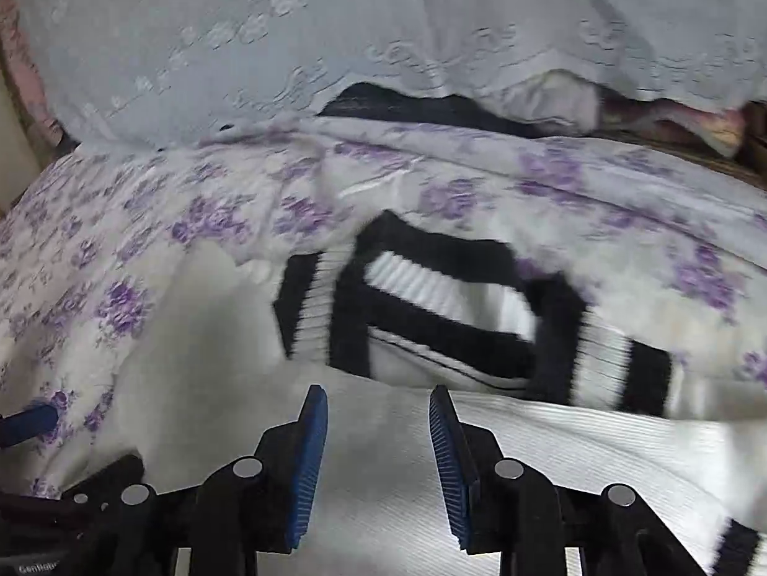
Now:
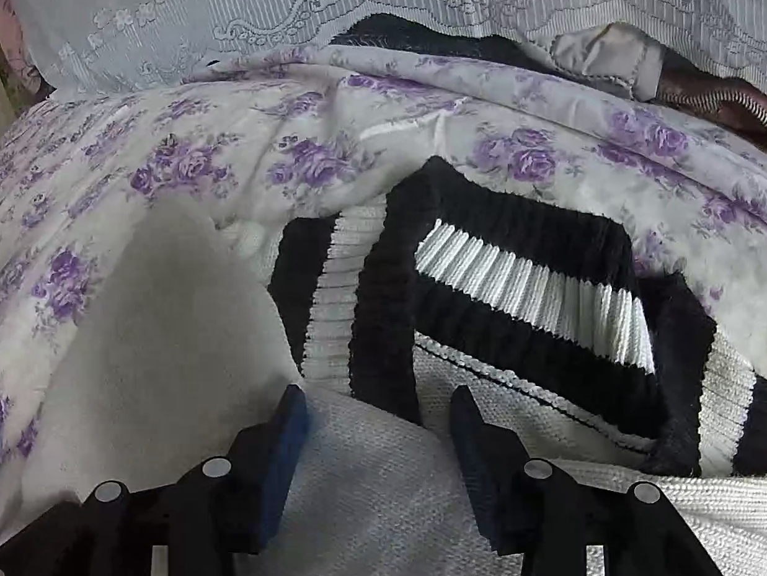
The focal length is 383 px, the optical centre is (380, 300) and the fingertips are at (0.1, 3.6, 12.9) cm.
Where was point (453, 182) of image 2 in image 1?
[398, 227]
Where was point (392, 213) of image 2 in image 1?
[359, 248]
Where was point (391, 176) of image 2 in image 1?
[360, 223]
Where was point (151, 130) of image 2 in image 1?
[181, 190]
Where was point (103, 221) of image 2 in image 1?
[151, 262]
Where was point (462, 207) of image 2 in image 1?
[404, 243]
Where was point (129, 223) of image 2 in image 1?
[172, 264]
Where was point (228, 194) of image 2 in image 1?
[246, 241]
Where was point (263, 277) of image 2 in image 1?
[270, 297]
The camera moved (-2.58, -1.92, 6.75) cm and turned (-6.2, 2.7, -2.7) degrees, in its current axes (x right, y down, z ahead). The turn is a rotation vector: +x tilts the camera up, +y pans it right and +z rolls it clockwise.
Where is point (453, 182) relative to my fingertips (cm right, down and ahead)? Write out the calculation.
Match in image 1: (398, 227)
Lens distortion: small
Corrected for the turn = (398, 227) rotated by (6.2, -2.7, 2.7) degrees = (385, 184)
Parallax in x = 385 - 453 = -68 px
Pixels from centre = 385 - 380 = 5 px
Depth = (focal length * move right - pixels from centre * move ahead) / parallax = (383 * (-2.58) - 5 * 6.75) / (-68) = (-988.14 - 33.75) / (-68) = -1021.89 / (-68) = 15.0 cm
Right of the camera ≈ 3.0 cm
Down from the camera ≈ -4.9 cm
Offset = (right, down, depth) - fingertips = (3.0, -4.9, 15.0) - (0.1, 3.6, 12.9) = (2.9, -8.5, 2.1) cm
Between the fingers? no
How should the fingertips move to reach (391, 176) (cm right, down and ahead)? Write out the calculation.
Match in image 1: (360, 223)
Lens distortion: small
Corrected for the turn = (360, 223) rotated by (6.2, -2.7, 2.7) degrees = (346, 177)
Parallax in x = 346 - 391 = -45 px
Pixels from centre = 346 - 380 = -34 px
Depth = (focal length * move right - pixels from centre * move ahead) / parallax = (383 * (-2.58) - (-34) * 6.75) / (-45) = (-988.14 - (-229.5)) / (-45) = -758.64 / (-45) = 16.9 cm
Right of the camera ≈ 0.5 cm
Down from the camera ≈ -5.6 cm
Offset = (right, down, depth) - fingertips = (0.5, -5.6, 16.9) - (0.1, 3.6, 12.9) = (0.4, -9.2, 4.0) cm
Between the fingers? no
